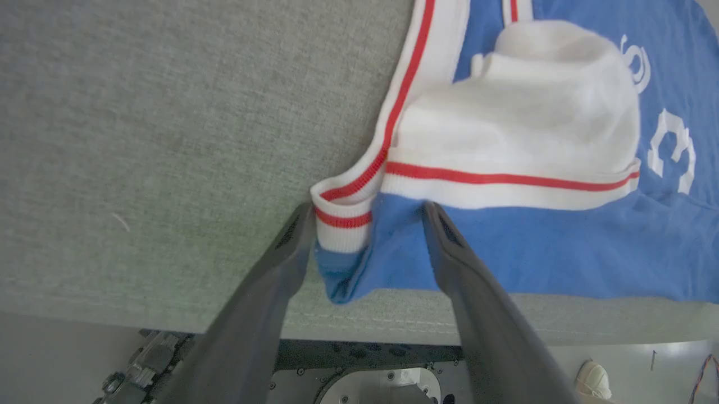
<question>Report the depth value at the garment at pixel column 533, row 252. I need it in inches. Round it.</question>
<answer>6 in</answer>
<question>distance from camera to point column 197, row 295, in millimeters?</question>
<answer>100 mm</answer>
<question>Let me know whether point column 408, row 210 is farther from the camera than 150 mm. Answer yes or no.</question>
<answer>no</answer>
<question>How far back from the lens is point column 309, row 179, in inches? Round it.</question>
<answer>4 in</answer>
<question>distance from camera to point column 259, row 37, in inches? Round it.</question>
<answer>4 in</answer>
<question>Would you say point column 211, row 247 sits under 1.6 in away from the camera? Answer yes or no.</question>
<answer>no</answer>
